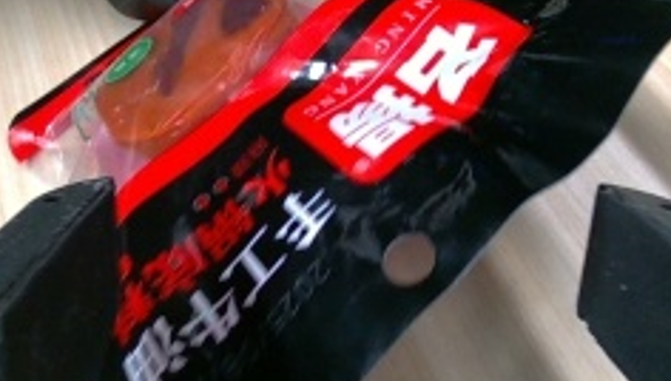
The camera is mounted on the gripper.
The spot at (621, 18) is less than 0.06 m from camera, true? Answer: no
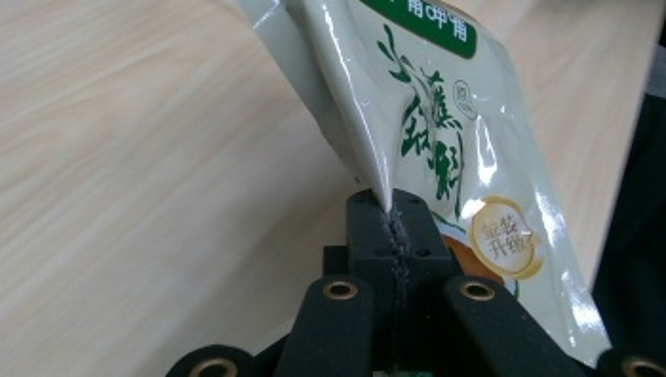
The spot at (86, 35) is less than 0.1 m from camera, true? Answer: no
